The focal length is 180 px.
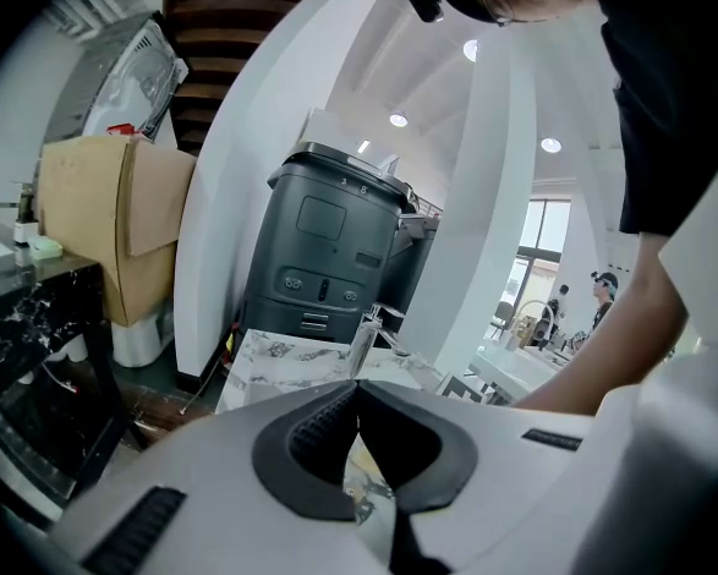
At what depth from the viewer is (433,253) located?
0.679 meters

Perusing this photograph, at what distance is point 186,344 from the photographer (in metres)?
0.498

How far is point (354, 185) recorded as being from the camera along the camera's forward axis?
620 mm

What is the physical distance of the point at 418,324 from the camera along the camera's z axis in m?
0.667

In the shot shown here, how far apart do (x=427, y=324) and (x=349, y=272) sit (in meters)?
0.348

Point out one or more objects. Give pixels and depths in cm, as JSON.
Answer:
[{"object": "dark grey bin", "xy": [332, 256], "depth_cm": 66.1}]

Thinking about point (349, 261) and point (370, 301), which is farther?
point (370, 301)

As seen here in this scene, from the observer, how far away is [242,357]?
0.260 metres

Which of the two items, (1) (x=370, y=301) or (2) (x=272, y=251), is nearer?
(2) (x=272, y=251)

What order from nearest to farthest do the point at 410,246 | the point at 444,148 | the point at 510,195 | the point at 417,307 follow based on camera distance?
the point at 510,195 → the point at 417,307 → the point at 410,246 → the point at 444,148

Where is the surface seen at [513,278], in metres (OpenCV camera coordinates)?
(4.524, -0.281, 4.546)

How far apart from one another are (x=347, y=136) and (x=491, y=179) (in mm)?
5152

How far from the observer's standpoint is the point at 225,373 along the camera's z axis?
64.7 centimetres

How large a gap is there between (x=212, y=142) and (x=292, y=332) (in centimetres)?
69.5

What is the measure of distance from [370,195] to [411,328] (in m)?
0.537

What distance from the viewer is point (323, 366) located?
37.8cm

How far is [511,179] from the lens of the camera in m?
0.450

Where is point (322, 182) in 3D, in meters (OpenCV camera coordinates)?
(-0.125, -0.361, 0.582)
